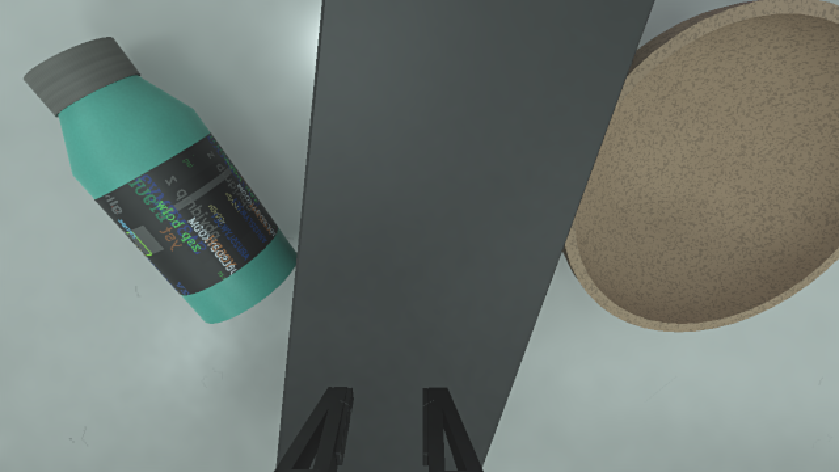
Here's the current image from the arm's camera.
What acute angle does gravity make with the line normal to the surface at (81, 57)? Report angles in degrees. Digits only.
41
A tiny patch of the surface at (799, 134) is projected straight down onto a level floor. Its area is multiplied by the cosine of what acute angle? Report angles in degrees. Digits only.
43
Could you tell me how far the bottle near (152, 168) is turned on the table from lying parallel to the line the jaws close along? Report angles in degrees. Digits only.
64
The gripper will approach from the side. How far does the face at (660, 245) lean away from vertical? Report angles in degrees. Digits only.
59
